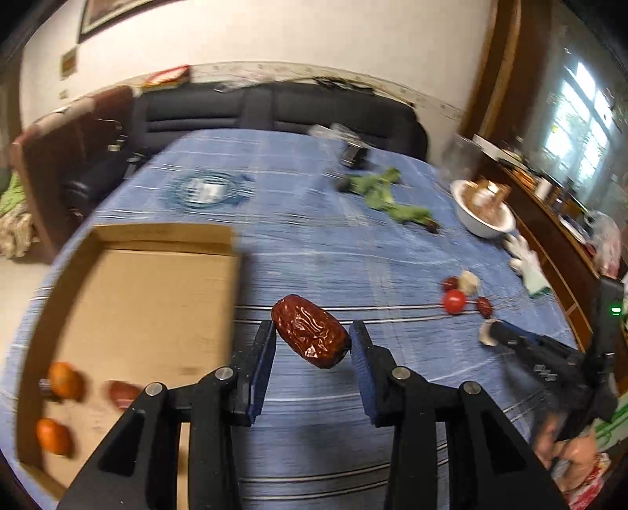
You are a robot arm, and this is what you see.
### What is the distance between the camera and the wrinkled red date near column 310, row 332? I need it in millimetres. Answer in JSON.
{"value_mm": 111}

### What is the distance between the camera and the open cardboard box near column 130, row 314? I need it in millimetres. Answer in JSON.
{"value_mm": 179}

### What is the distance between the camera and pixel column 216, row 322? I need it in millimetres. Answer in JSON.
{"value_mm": 199}

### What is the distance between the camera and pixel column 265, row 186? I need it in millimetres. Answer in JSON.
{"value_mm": 374}

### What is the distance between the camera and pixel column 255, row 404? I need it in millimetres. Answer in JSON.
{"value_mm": 71}

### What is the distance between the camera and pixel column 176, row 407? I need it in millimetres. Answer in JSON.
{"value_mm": 62}

